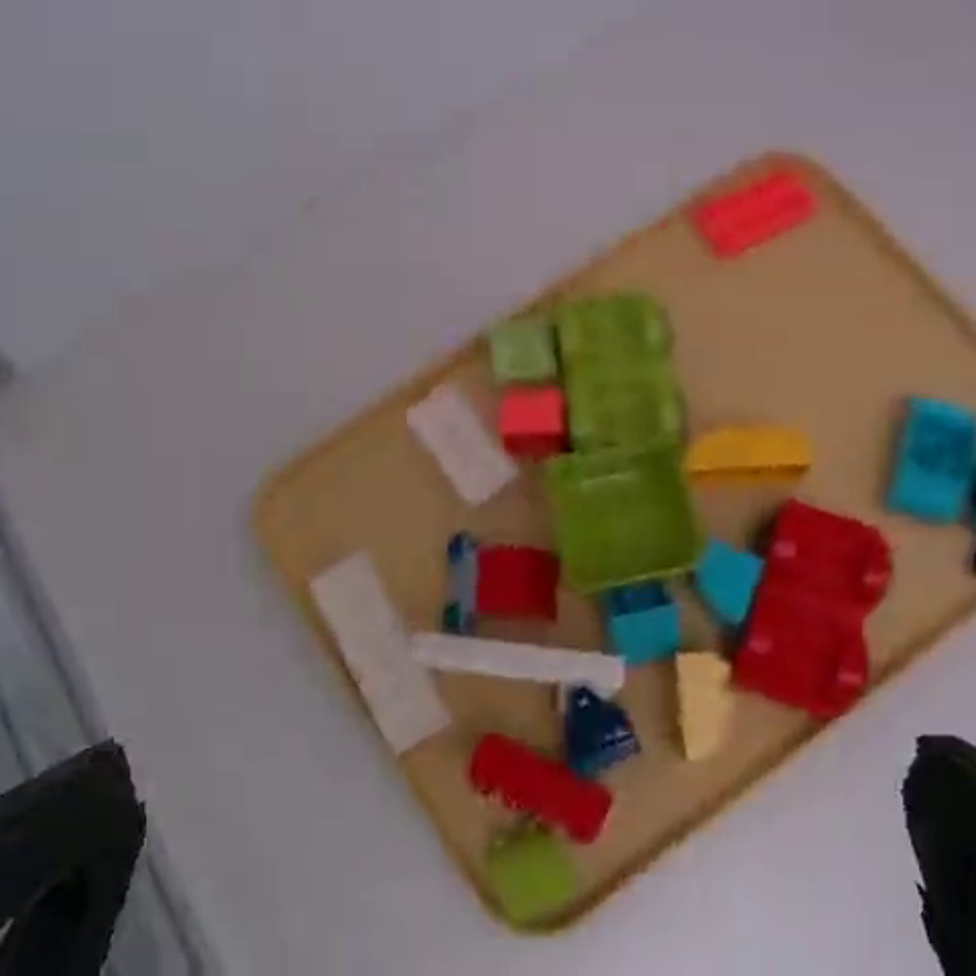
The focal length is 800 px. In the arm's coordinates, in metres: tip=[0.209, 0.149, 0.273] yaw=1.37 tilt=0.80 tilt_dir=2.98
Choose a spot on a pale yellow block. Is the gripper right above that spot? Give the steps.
Pale yellow block: pixel (706, 704)
Spot straight below the gripper: (554, 782)
Error right in the image: about 0.070 m
Error up in the image: about 0.033 m
Image right, in the arm's axes = (cos(yaw), sin(yaw)) = (cos(1.37), sin(1.37)) = (0.199, 0.980)
Image up, in the arm's axes = (-sin(yaw), cos(yaw)) = (-0.980, 0.199)
Move = error right * image right + error up * image up = 0.070 * (0.199, 0.980) + 0.033 * (-0.980, 0.199) = (-0.018, 0.075) m
Target = tip + move = (0.209, 0.149) + (-0.018, 0.075) = (0.191, 0.224) m
Distance to move = sqrt((-0.018)^2 + 0.075^2) = 0.077 m
Lined up (within 0.02 m)? 0.077 >= 0.02, so no
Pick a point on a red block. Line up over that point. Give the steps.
Red block: pixel (543, 785)
Spot straight below the gripper: (554, 782)
Error right in the image: about -0.005 m
Error up in the image: about -0.002 m
Image right, in the arm's axes = (cos(yaw), sin(yaw)) = (cos(1.37), sin(1.37)) = (0.199, 0.980)
Image up, in the arm's axes = (-sin(yaw), cos(yaw)) = (-0.980, 0.199)
Move = error right * image right + error up * image up = -0.005 * (0.199, 0.980) + (-0.002) * (-0.980, 0.199) = (0.001, -0.005) m
Target = tip + move = (0.209, 0.149) + (0.001, -0.005) = (0.210, 0.144) m
Distance to move = sqrt(0.001^2 + (-0.005)^2) = 0.005 m
Lined up before the move (within 0.02 m)? 0.005 < 0.02, so yes
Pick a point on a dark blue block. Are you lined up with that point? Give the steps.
Dark blue block: pixel (600, 735)
Spot straight below the gripper: (554, 782)
Error right in the image: about 0.022 m
Error up in the image: about 0.020 m
Image right, in the arm's axes = (cos(yaw), sin(yaw)) = (cos(1.37), sin(1.37)) = (0.199, 0.980)
Image up, in the arm's axes = (-sin(yaw), cos(yaw)) = (-0.980, 0.199)
Move = error right * image right + error up * image up = 0.022 * (0.199, 0.980) + 0.020 * (-0.980, 0.199) = (-0.015, 0.026) m
Target = tip + move = (0.209, 0.149) + (-0.015, 0.026) = (0.194, 0.175) m
Distance to move = sqrt((-0.015)^2 + 0.026^2) = 0.030 m
Lined up (within 0.02 m)? 0.030 >= 0.02, so no
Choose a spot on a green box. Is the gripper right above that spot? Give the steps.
Green box: pixel (625, 521)
Spot straight below the gripper: (554, 782)
Error right in the image: about 0.037 m
Error up in the image: about 0.118 m
Image right, in the arm's axes = (cos(yaw), sin(yaw)) = (cos(1.37), sin(1.37)) = (0.199, 0.980)
Image up, in the arm's axes = (-sin(yaw), cos(yaw)) = (-0.980, 0.199)
Move = error right * image right + error up * image up = 0.037 * (0.199, 0.980) + 0.118 * (-0.980, 0.199) = (-0.108, 0.060) m
Target = tip + move = (0.209, 0.149) + (-0.108, 0.060) = (0.101, 0.209) m
Distance to move = sqrt((-0.108)^2 + 0.060^2) = 0.124 m
Lined up (within 0.02 m)? 0.124 >= 0.02, so no
